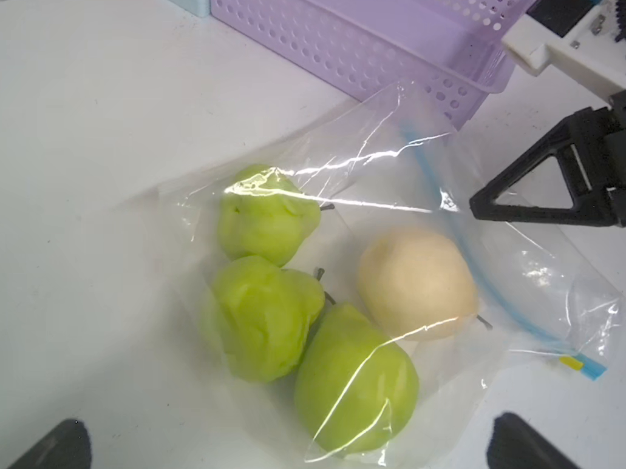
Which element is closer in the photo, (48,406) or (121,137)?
(48,406)

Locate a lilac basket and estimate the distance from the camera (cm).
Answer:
(345, 41), 40.0 cm

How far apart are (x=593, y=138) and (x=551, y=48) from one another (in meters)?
0.06

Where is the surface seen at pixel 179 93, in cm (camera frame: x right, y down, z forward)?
(-13.6, -13.5, 39.8)

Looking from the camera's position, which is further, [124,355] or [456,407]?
[456,407]

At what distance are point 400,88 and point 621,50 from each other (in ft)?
0.60

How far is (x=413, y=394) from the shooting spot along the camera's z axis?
9.39 inches

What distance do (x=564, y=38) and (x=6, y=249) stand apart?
40.3 centimetres

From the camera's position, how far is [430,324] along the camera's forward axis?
0.899 ft

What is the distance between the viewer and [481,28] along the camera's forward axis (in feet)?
1.83

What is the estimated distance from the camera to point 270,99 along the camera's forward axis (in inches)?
16.49

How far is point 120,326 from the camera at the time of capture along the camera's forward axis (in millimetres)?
278

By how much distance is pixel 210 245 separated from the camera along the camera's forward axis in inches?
12.66

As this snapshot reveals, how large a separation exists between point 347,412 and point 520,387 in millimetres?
171

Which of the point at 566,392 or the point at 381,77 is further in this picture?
the point at 381,77

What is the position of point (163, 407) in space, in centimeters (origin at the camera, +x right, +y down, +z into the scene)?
(-9.5, 10.1, 26.0)

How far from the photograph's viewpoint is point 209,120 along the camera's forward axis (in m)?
0.39

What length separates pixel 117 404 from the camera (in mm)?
255
